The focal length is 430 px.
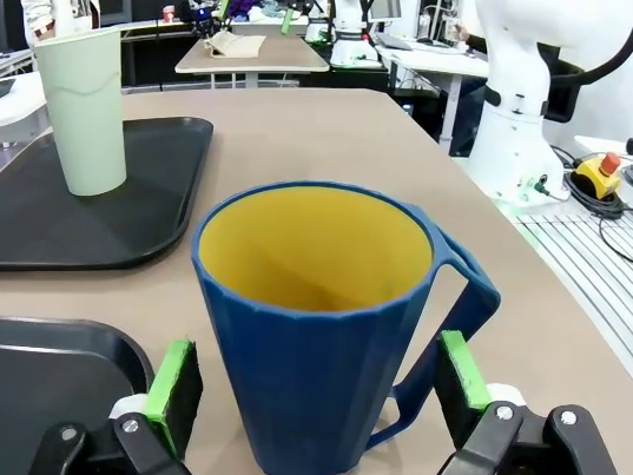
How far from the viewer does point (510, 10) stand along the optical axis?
57.5 centimetres

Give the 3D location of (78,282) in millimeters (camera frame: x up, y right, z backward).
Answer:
(-33, -174, -278)

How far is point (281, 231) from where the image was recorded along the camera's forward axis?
0.166 metres

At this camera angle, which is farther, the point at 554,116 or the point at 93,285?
the point at 554,116

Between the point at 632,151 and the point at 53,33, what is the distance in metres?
2.438

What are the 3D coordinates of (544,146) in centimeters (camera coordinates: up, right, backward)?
(16.4, 41.5, -69.1)

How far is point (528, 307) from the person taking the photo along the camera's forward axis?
27.9cm

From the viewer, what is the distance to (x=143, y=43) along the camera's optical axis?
3766 millimetres

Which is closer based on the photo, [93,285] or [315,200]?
[315,200]

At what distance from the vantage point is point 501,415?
0.294ft

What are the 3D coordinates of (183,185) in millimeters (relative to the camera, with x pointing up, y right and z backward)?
(51, -132, -407)

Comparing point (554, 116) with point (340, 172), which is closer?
point (340, 172)

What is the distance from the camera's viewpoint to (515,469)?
9.1cm

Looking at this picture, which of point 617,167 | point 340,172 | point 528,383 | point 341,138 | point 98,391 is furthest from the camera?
point 617,167

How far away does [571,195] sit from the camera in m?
0.757

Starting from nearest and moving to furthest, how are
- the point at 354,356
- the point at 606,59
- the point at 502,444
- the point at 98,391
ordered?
1. the point at 502,444
2. the point at 354,356
3. the point at 98,391
4. the point at 606,59

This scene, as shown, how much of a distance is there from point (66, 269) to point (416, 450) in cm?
27.0

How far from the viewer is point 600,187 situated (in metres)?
0.734

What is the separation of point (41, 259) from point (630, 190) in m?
1.046

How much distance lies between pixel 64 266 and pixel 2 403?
12.7cm

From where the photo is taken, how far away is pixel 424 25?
10.409 ft

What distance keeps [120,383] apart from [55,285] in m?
0.117

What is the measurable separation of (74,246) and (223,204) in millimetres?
230
